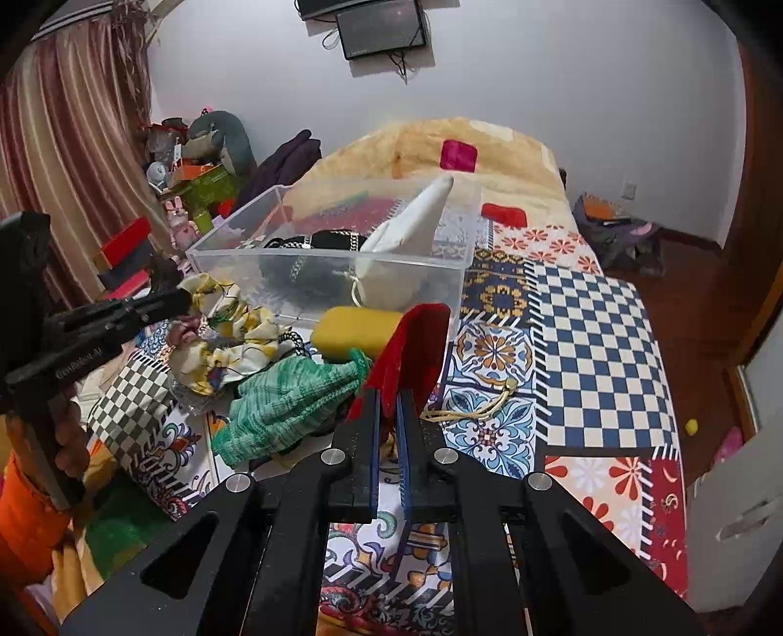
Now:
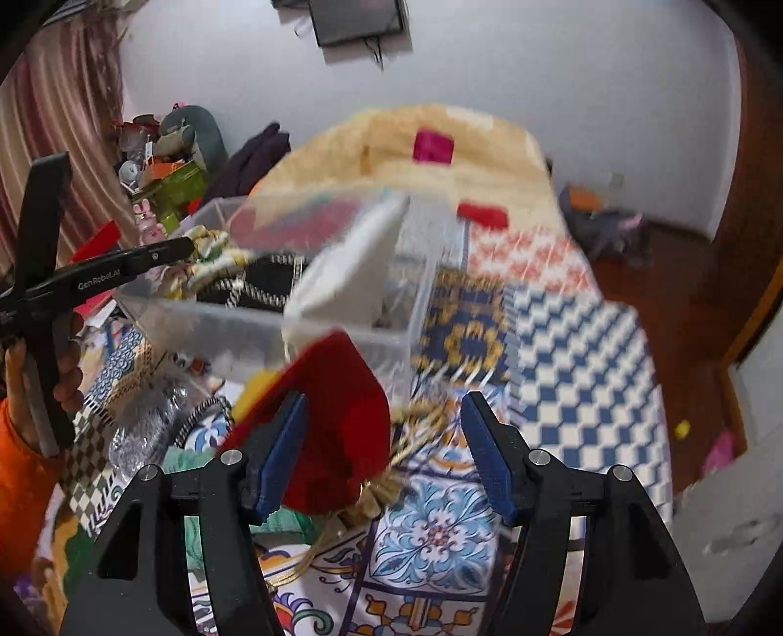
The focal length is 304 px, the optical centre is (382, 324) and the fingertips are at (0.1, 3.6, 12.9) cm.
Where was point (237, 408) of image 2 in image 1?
[316, 339]
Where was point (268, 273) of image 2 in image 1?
[330, 240]
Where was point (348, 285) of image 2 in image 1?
[411, 238]
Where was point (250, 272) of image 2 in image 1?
[315, 238]
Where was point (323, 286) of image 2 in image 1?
[389, 238]
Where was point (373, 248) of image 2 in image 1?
[427, 215]
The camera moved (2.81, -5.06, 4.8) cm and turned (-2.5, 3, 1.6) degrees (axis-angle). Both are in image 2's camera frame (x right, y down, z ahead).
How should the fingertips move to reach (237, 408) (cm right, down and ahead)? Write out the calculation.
In image 1: (316, 339)
Lens distortion: too large to triangulate
Estimated depth ≈ 16.1 cm
Right of the camera ≈ -8.7 cm
Down from the camera ≈ 5.0 cm
Offset = (right, down, depth) − fingertips = (-8.7, 5.0, 16.1) − (0.1, 3.6, 12.9) = (-8.8, 1.4, 3.2) cm
Is that point where the fingertips would close? no
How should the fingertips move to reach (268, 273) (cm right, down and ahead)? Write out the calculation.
In image 1: (330, 240)
Lens distortion: too large to triangulate
Estimated depth ≈ 23.5 cm
Right of the camera ≈ -9.4 cm
Down from the camera ≈ -4.2 cm
Offset = (right, down, depth) − fingertips = (-9.4, -4.2, 23.5) − (0.1, 3.6, 12.9) = (-9.5, -7.8, 10.6) cm
Is that point where the fingertips would close? no
